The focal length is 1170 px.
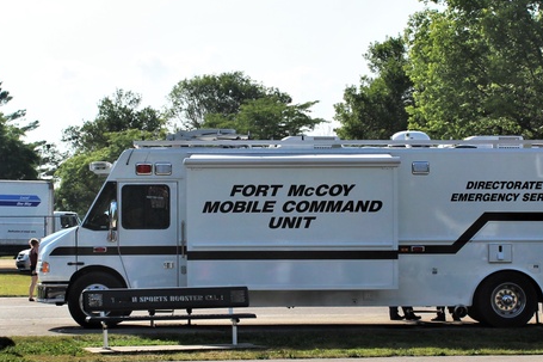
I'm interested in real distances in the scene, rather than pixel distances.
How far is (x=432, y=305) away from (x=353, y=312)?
6.37m

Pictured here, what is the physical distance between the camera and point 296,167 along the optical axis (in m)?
20.1

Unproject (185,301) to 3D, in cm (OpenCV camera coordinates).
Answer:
(-134, 187, 1816)

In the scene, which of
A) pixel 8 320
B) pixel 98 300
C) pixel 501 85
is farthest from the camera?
pixel 501 85

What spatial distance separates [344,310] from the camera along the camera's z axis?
88.1ft

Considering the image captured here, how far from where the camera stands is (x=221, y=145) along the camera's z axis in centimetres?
2070

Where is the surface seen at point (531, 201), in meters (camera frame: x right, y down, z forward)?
(4.52, 0.36, 20.50)

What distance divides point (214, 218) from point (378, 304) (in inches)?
126

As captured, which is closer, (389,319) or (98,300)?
(98,300)

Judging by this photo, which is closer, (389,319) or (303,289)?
(303,289)

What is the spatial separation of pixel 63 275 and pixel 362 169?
547 centimetres

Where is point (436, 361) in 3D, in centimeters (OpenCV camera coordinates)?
(222, 243, 1580)

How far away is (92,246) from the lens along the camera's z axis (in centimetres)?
2023

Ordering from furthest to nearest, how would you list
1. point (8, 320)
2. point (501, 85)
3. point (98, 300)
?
point (501, 85) → point (8, 320) → point (98, 300)

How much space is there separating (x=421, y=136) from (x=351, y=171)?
211cm

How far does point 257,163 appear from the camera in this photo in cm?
2002

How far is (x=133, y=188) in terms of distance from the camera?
66.8 ft

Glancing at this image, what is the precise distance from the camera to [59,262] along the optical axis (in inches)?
797

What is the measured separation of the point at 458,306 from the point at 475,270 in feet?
2.31

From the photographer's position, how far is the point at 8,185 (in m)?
55.5

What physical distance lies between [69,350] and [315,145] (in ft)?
21.1

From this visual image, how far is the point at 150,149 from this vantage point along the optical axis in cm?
2060

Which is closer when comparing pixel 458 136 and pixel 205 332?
pixel 205 332
